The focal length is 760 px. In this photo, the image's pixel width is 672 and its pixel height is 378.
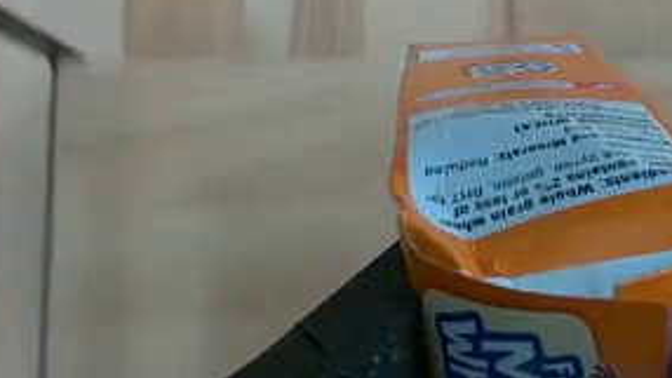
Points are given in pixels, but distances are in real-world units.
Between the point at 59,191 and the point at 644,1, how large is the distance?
0.215 metres

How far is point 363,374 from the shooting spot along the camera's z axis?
6.8 centimetres

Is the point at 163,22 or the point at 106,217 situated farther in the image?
the point at 163,22

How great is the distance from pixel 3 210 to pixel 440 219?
24.2 centimetres

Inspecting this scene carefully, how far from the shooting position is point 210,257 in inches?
9.48

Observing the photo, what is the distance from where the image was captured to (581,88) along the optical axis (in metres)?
0.103

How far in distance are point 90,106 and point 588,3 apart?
0.178 m

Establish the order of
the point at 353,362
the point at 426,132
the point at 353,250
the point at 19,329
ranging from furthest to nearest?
the point at 19,329 → the point at 353,250 → the point at 426,132 → the point at 353,362

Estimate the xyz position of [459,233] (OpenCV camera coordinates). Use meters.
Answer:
(0.013, 0.005, 0.080)

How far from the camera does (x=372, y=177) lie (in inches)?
9.38

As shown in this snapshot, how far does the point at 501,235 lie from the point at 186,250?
0.174 m

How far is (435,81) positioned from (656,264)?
5.0cm

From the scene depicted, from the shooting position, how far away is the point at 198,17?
29.1 cm

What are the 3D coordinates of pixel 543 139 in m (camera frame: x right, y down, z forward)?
(0.026, -0.006, 0.091)

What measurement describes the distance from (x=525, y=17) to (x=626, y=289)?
226mm

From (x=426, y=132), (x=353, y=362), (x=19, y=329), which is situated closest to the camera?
(x=353, y=362)

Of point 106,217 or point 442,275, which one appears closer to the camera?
point 442,275

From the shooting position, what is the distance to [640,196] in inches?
3.07

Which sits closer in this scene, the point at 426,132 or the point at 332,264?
the point at 426,132

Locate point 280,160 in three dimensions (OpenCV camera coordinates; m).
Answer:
(-0.016, -0.009, 0.240)

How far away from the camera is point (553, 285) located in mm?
75

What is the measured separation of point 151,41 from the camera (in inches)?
11.47

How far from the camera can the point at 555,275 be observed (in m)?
0.075
